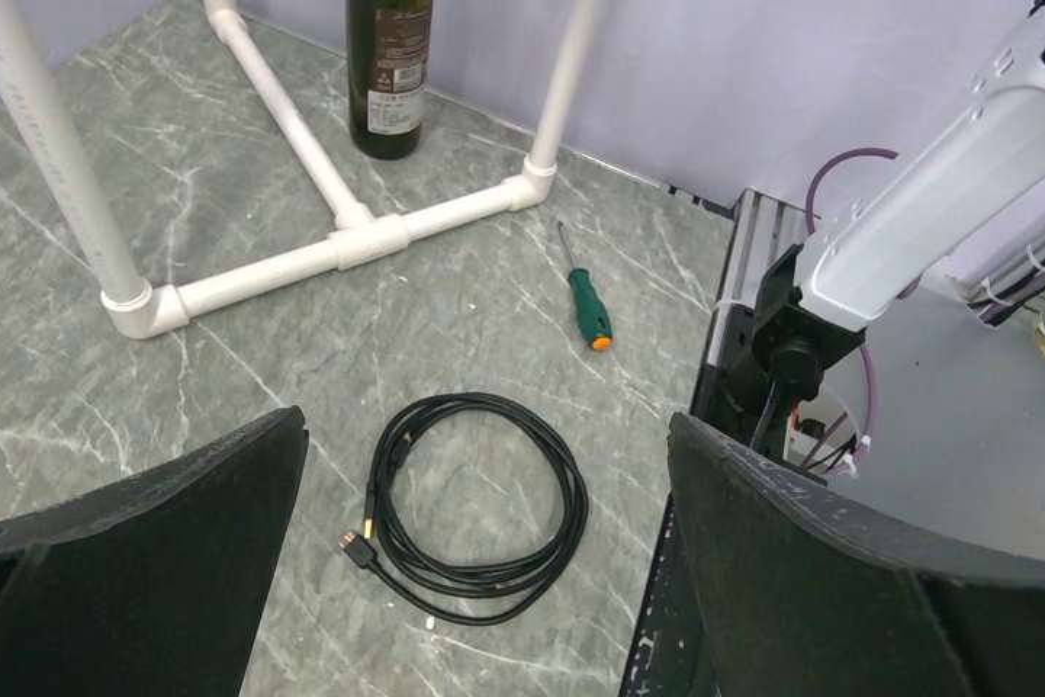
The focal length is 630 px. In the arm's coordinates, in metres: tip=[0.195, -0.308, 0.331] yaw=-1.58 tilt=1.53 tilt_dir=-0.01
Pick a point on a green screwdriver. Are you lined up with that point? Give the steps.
Green screwdriver: pixel (591, 311)
Spot straight below the gripper: (410, 667)
Gap right in the picture ≈ 0.127 m
Gap up in the picture ≈ 0.286 m
Picture right, in the arm's axes = (cos(yaw), sin(yaw)) = (cos(-1.58), sin(-1.58)) = (-0.009, -1.000)
Picture up, in the arm's axes = (-sin(yaw), cos(yaw)) = (1.000, -0.009)
Move = gap right · picture right + gap up · picture up = 0.127 · (-0.009, -1.000) + 0.286 · (1.000, -0.009) = (0.285, -0.130) m
Target = tip + move = (0.195, -0.308) + (0.285, -0.130) = (0.480, -0.438) m
Length of the move = √(0.285² + (-0.130)²) = 0.313 m
Lined up (within 0.02 m)? 0.313 ≥ 0.02, so no
